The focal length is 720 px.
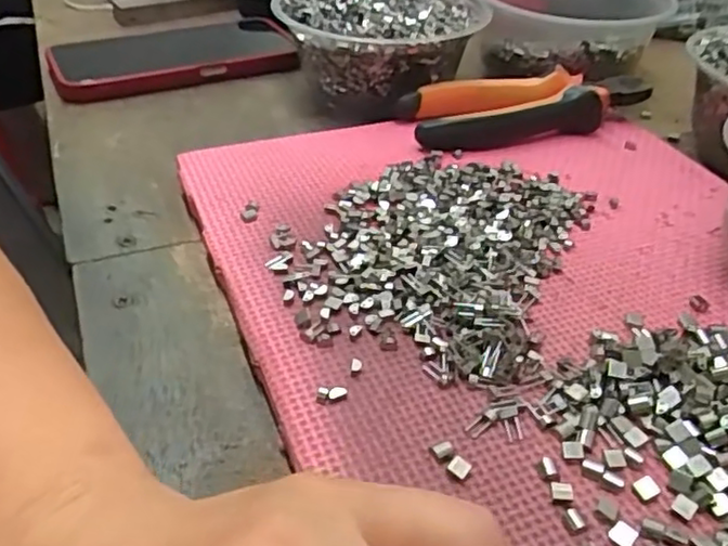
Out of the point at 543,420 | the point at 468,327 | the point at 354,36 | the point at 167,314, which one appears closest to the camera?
the point at 543,420

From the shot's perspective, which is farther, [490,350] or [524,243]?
[524,243]

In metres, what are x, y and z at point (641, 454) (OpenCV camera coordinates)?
(0.092, 0.060, 0.237)

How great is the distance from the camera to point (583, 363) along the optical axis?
0.881ft

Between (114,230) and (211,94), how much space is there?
0.16 m

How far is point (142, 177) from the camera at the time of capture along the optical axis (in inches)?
15.54

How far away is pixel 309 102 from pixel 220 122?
5.9 centimetres

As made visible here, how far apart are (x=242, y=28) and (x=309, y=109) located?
14.8 centimetres

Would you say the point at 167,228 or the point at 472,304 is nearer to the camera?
the point at 472,304

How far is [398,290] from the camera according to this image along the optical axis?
0.29 m

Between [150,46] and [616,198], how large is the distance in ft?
1.20

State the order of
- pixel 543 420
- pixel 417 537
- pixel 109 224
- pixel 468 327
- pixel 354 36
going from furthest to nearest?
pixel 354 36 → pixel 109 224 → pixel 468 327 → pixel 543 420 → pixel 417 537

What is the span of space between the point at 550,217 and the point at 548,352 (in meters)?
0.09

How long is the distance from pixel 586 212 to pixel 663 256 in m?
0.04

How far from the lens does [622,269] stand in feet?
1.05

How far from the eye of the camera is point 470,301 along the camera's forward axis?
287 mm

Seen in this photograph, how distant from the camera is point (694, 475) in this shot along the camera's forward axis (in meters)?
0.23

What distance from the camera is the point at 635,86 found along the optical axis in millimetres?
438

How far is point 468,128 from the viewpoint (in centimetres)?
39.4

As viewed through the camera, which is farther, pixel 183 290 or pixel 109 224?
pixel 109 224

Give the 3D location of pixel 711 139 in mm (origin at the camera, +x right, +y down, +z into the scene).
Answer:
(206, -79, 425)

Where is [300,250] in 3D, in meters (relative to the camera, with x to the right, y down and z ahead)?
(-0.028, -0.010, 0.315)

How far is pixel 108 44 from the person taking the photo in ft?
1.74
